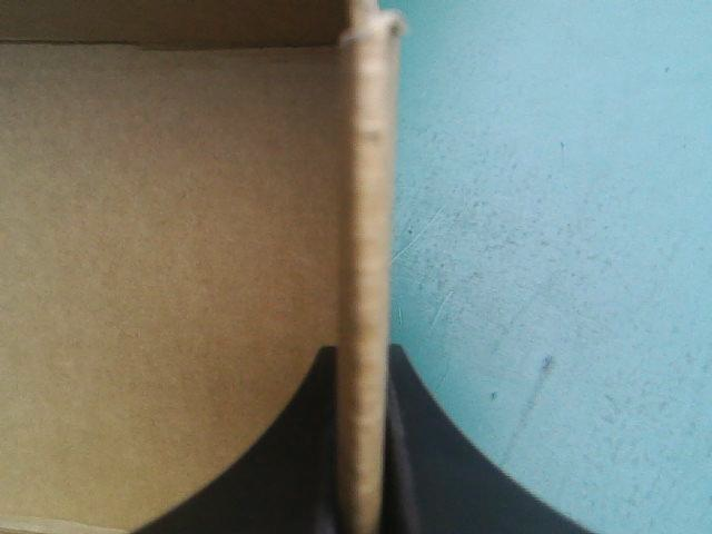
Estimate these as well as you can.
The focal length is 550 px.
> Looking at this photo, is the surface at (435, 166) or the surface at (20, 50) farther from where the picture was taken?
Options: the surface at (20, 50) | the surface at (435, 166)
the surface at (435, 166)
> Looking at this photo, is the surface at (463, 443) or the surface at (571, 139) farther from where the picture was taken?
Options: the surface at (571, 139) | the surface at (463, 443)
the surface at (571, 139)
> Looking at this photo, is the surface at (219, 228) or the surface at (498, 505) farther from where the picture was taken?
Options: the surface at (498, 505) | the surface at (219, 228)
the surface at (219, 228)
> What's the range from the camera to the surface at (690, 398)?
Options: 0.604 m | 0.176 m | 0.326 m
0.326 m
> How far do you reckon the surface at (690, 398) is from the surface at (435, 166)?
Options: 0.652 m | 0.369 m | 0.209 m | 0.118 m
0.209 m
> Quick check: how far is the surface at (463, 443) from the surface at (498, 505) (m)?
0.016 m
